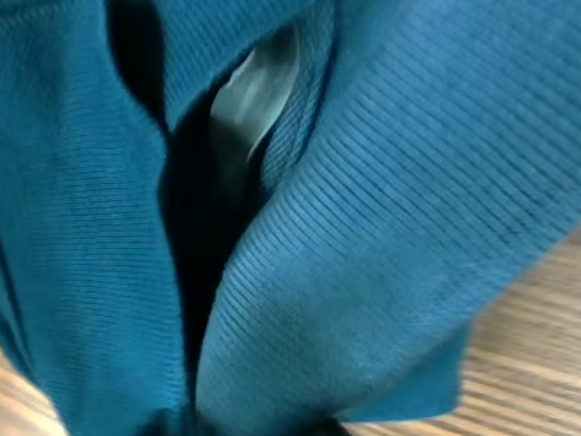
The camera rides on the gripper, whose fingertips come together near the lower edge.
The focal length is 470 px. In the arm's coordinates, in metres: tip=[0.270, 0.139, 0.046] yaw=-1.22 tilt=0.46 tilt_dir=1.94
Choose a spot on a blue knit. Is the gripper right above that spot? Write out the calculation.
Blue knit: pixel (332, 330)
Where the gripper would land: (250, 431)
Error right in the picture: about 0.012 m
Error up in the picture: about 0.024 m
Picture right, in the arm's axes = (cos(yaw), sin(yaw)) = (cos(-1.22), sin(-1.22)) = (0.344, -0.939)
Picture up, in the arm's axes = (-sin(yaw), cos(yaw)) = (0.939, 0.344)
Move = error right * picture right + error up * picture up = 0.012 * (0.344, -0.939) + 0.024 * (0.939, 0.344) = (0.027, -0.003) m
Goal = tip + move = (0.270, 0.139) + (0.027, -0.003) = (0.297, 0.136) m
Distance to move = sqrt(0.027^2 + (-0.003)^2) = 0.027 m
Lined up (within 0.02 m)? 0.027 >= 0.02, so no
